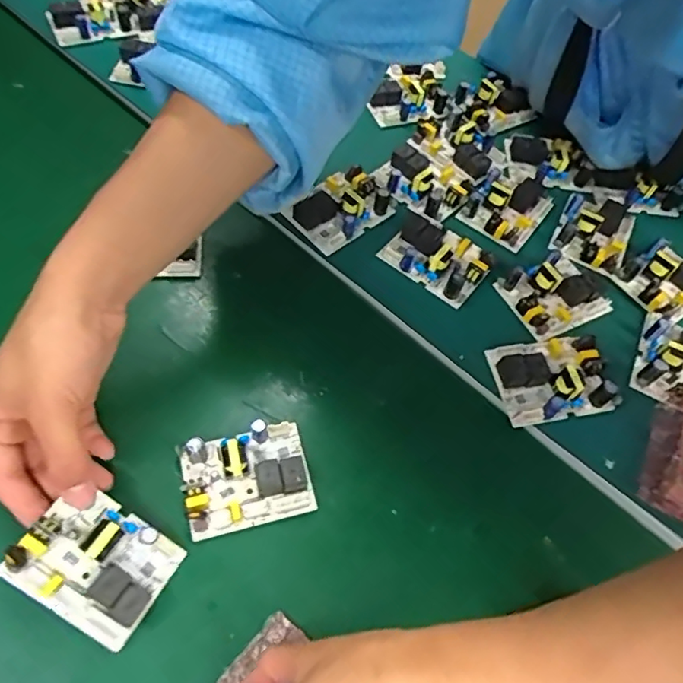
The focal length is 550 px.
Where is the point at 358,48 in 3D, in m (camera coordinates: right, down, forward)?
(0.010, -0.164, 0.309)

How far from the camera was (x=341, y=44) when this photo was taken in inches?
11.89

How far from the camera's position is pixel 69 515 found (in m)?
0.323

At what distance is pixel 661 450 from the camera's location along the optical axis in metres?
0.398

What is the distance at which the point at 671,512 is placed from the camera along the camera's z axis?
0.367 m

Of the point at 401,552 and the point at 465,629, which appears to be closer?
the point at 465,629

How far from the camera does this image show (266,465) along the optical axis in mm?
359

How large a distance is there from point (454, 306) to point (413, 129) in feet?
0.728

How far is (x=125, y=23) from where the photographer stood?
1.948ft

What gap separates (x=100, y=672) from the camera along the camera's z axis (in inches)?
12.20

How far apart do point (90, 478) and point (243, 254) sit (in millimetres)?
222

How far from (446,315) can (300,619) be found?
0.242 metres

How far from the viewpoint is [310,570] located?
34.4 centimetres

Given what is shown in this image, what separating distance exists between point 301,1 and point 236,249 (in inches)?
8.94

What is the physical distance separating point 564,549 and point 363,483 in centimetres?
13.8

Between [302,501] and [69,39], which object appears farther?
[69,39]

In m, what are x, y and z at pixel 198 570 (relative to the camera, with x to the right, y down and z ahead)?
(-0.087, 0.140, 0.338)

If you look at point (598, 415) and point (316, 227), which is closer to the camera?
point (598, 415)

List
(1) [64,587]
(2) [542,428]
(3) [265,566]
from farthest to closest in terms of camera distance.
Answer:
(2) [542,428], (3) [265,566], (1) [64,587]

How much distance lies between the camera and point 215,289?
44.8 centimetres

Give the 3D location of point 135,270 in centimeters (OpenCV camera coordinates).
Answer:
(-11.9, -4.1, 31.8)

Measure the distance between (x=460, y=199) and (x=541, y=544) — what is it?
291 millimetres

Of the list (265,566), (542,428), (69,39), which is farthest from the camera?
(69,39)
